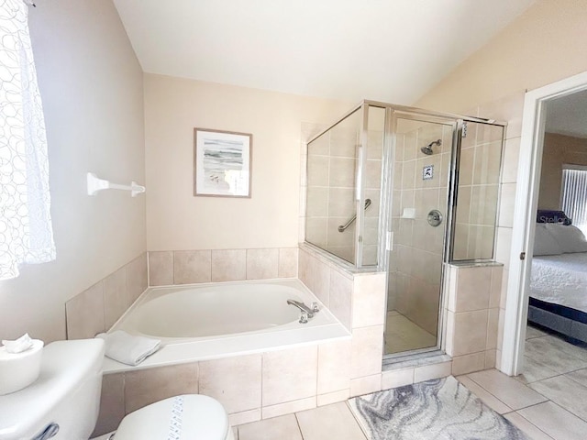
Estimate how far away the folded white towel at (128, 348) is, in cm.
122.1
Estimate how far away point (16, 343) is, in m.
0.612
